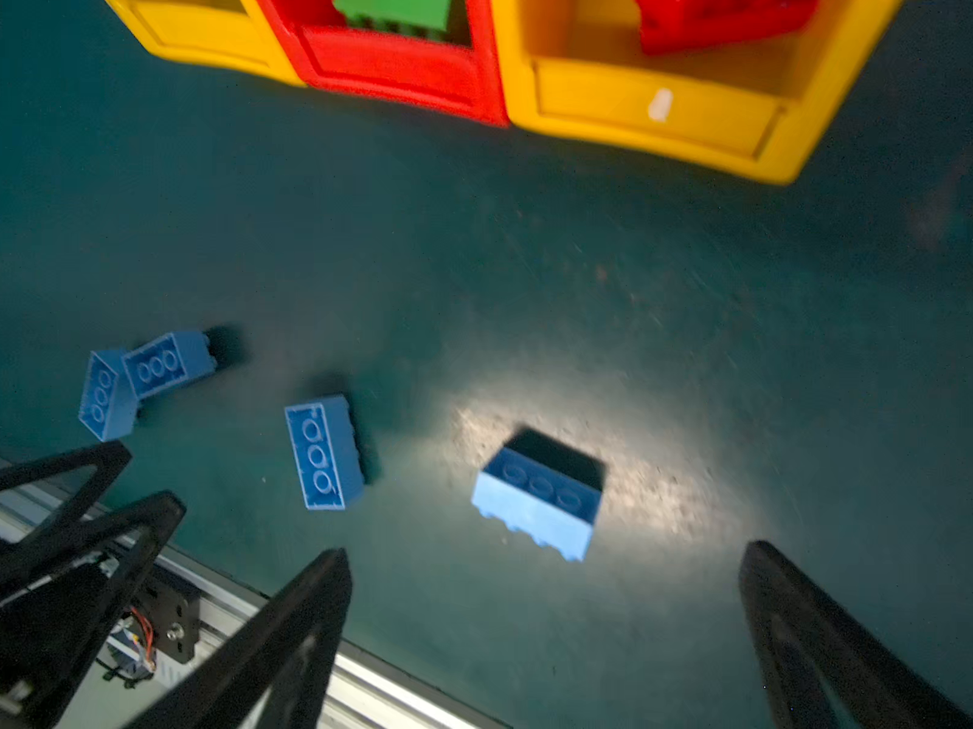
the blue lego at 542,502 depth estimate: 8.1 inches
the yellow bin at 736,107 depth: 5.7 inches
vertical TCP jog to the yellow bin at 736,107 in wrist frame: 3.6 inches up
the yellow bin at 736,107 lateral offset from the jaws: 3.0 inches to the right
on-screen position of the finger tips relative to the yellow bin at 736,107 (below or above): below
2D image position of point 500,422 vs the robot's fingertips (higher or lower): higher
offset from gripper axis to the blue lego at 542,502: 0.4 inches to the right; 2.8 inches down
